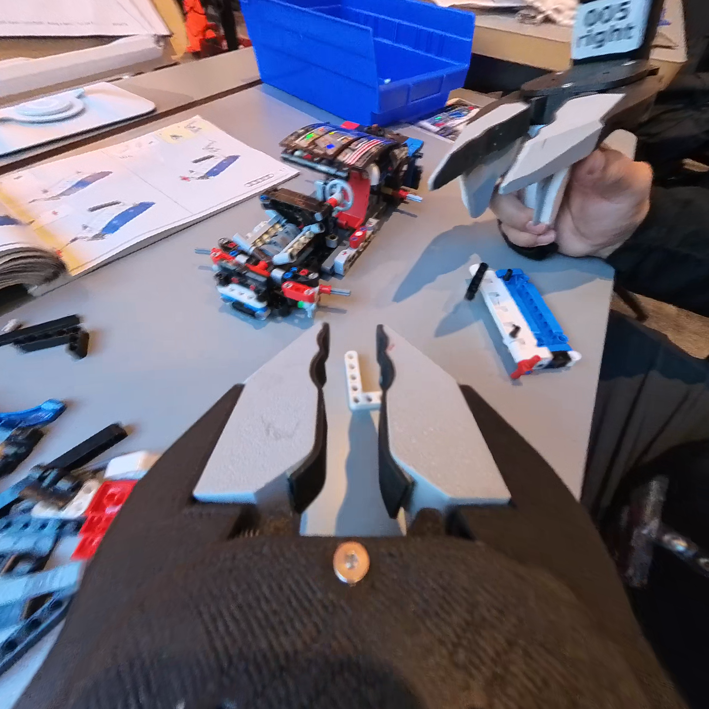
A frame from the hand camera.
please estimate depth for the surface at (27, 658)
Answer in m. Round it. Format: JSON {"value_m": 0.12}
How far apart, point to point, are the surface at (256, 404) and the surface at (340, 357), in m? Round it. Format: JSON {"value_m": 0.12}
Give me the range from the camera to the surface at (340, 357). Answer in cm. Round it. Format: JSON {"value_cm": 21}
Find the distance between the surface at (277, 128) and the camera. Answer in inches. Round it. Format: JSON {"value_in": 16}
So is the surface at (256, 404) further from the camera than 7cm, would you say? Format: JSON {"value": true}
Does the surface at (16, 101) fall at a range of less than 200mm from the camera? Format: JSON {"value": false}
